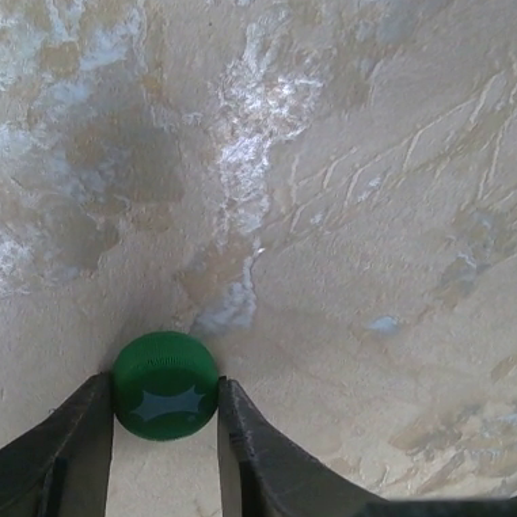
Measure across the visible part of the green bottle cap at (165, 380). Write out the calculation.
Actual size ≈ 3.1 cm
Opposite edges: (165, 331), (165, 440)
Size in pixels = 440 - 331 = 109 px
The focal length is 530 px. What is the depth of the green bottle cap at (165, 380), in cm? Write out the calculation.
Depth = focal length · actual size / size in pixels = 530 · 3.1 / 109 = 15.1 cm
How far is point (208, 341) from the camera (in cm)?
14.8
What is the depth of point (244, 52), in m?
0.113
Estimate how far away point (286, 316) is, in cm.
14.7
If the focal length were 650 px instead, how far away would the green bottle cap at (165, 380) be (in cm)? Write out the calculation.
Depth = focal length · actual size / size in pixels = 650 · 3.1 / 109 = 18.5 cm
